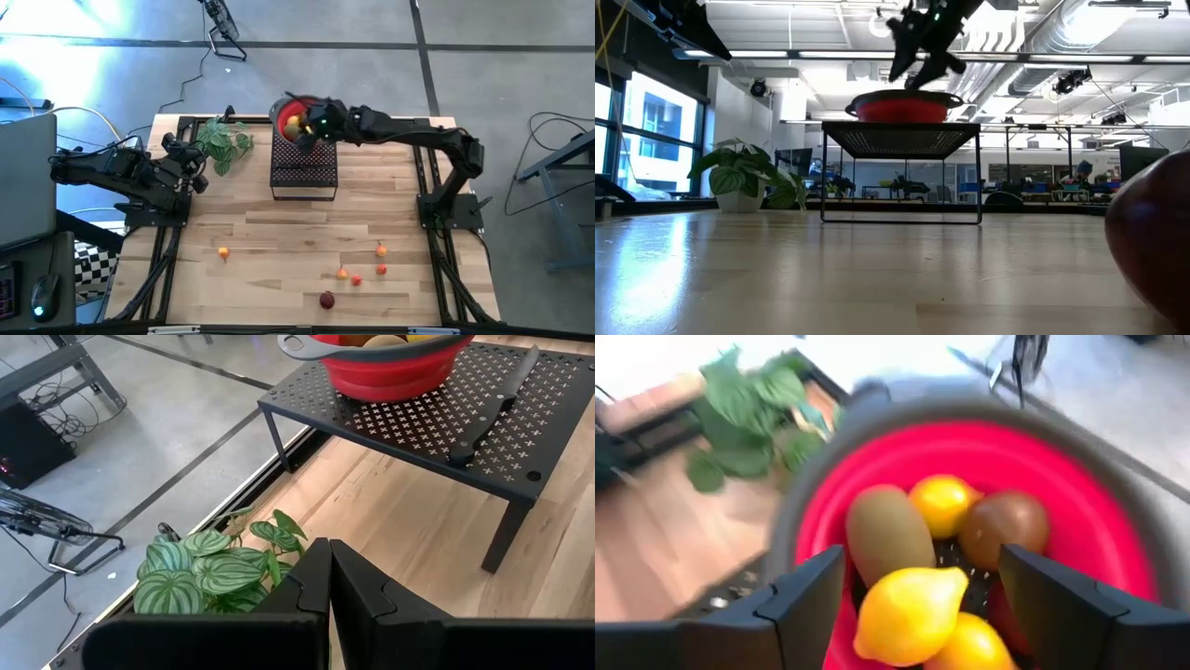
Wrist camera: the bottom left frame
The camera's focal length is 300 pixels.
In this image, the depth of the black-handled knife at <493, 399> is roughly 0.29 metres.
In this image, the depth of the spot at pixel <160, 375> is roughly 2.98 metres.
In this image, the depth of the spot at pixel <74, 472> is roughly 2.23 metres.
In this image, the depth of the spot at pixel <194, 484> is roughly 1.86 metres.
